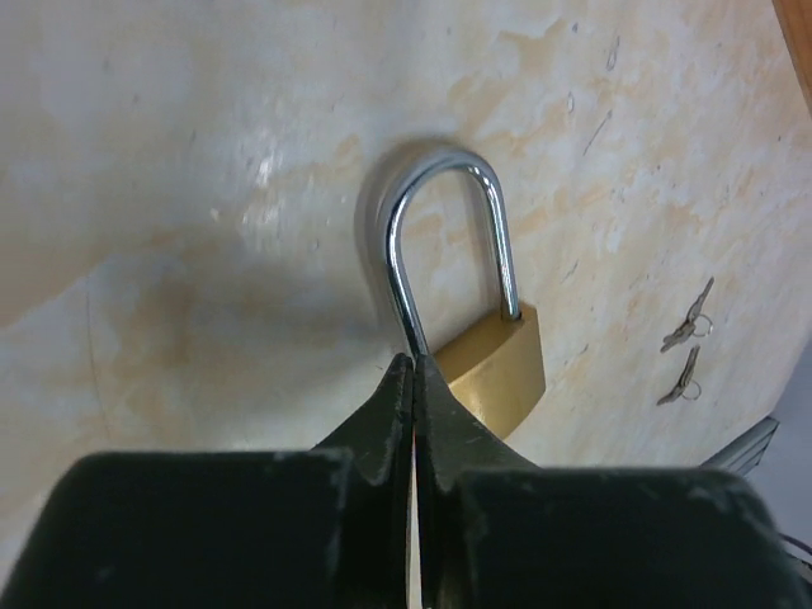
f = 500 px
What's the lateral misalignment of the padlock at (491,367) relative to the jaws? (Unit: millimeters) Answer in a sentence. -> The side-to-side move that centers the gripper on the padlock at (491,367) is 26 mm right.
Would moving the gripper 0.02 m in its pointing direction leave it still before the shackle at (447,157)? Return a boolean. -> True
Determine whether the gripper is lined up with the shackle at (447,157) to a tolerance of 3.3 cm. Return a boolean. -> False
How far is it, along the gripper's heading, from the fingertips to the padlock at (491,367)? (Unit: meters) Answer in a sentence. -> The forward distance from the fingertips along the gripper's axis to the padlock at (491,367) is 0.012 m.
